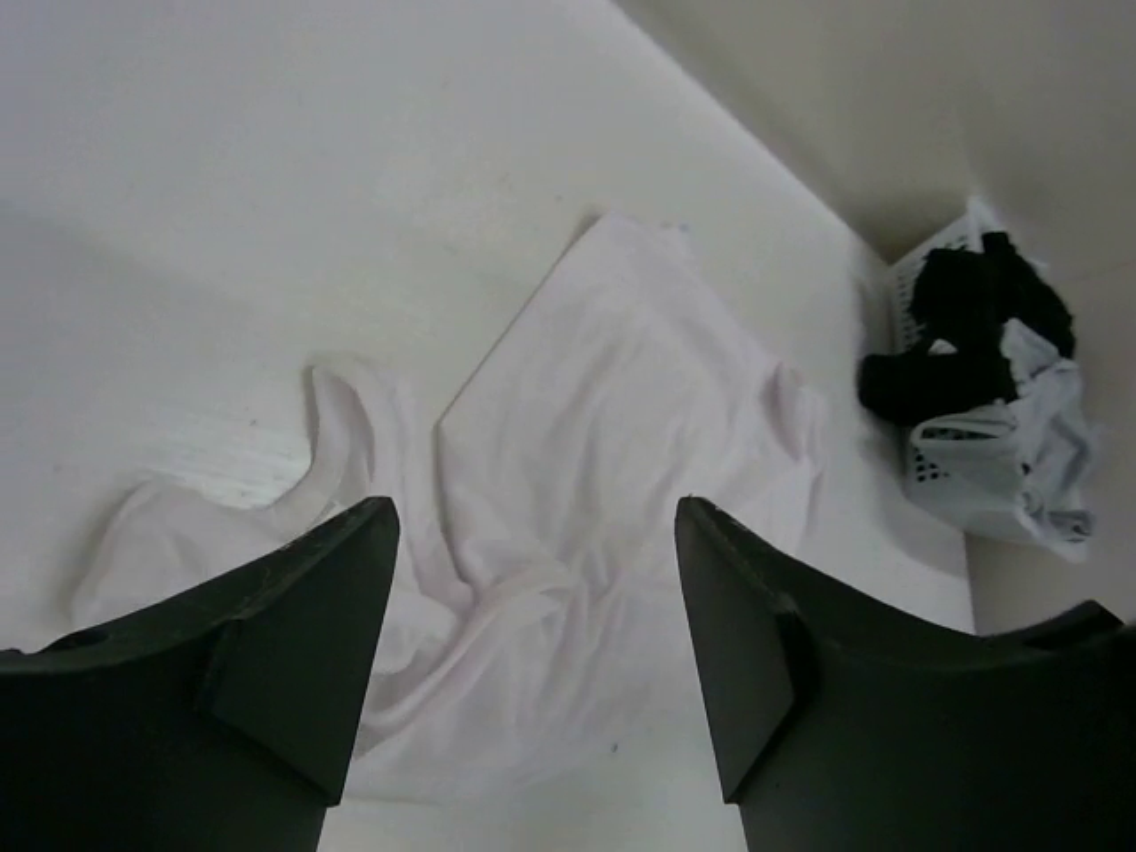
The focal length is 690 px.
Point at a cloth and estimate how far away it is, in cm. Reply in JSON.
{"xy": [625, 398], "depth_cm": 43.2}
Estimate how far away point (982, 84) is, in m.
0.58
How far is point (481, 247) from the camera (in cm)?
37.8
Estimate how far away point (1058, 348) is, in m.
0.75
